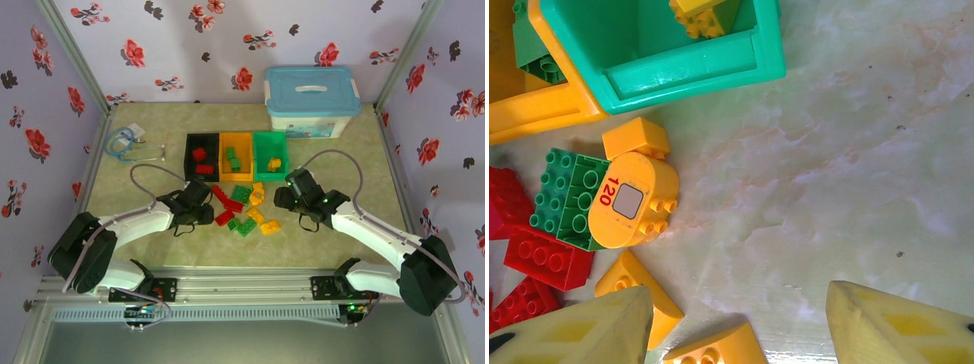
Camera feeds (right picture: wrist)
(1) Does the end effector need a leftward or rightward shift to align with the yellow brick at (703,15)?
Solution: left
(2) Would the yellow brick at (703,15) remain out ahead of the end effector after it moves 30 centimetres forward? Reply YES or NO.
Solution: NO
